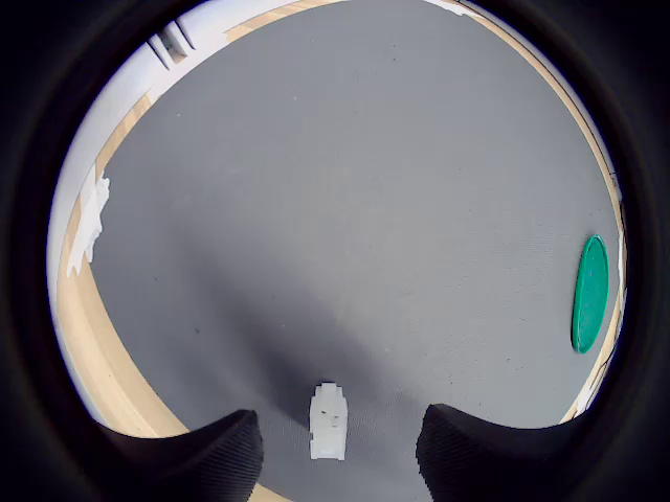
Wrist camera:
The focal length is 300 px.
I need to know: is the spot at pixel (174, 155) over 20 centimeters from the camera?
no

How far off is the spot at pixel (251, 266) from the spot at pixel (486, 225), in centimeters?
My estimate is 9.4 centimeters.

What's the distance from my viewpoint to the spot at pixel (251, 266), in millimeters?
Somewhere near 105 millimeters.

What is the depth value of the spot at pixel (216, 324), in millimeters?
Depth: 104 millimeters.

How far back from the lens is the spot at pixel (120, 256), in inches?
Maybe 4.1 inches.

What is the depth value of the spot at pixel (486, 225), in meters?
0.107 meters or so.

